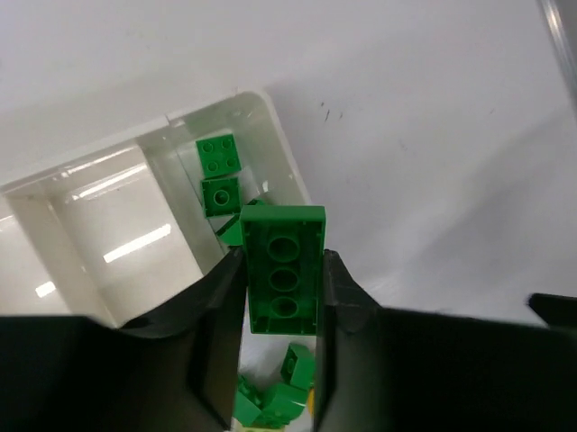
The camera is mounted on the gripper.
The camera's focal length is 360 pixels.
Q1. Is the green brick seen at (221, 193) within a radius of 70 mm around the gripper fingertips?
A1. no

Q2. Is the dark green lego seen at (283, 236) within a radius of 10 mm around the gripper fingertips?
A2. no

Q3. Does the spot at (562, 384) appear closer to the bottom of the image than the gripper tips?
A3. yes

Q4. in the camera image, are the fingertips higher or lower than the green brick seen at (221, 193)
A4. lower

